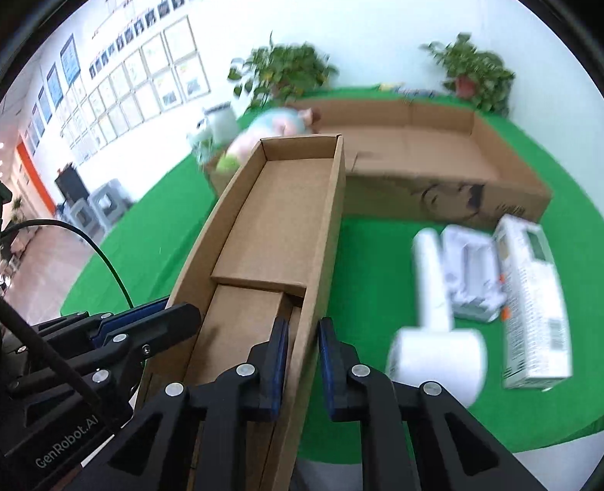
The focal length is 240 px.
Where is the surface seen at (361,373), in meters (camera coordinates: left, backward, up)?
(-0.021, -0.073, -0.045)

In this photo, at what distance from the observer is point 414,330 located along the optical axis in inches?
5.65

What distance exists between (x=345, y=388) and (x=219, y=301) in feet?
0.387

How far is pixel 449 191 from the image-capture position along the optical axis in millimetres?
258

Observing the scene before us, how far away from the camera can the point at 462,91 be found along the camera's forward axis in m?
0.779

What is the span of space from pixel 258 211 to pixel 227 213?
0.027 m

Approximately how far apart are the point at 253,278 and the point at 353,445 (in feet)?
0.517

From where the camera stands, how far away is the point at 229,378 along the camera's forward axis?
0.070m

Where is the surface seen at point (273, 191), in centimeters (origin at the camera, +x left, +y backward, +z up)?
(2.6, -21.6, 5.1)

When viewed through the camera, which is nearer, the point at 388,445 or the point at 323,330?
the point at 388,445

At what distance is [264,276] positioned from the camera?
15.7 cm

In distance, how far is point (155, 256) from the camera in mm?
341

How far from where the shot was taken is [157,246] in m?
0.360

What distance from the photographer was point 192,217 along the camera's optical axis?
0.395m

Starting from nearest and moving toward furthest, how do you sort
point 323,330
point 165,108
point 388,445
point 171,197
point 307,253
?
point 388,445
point 323,330
point 307,253
point 171,197
point 165,108

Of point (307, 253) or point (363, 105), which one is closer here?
point (307, 253)

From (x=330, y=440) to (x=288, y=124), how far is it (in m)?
0.434

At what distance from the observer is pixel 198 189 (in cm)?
47.4

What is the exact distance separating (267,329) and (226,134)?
0.597 meters

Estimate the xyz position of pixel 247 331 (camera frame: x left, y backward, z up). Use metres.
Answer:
(0.035, -0.141, -0.055)

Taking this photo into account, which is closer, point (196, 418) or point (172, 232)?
point (196, 418)

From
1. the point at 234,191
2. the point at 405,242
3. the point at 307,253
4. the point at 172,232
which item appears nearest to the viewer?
the point at 307,253

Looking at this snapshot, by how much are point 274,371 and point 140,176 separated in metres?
2.897
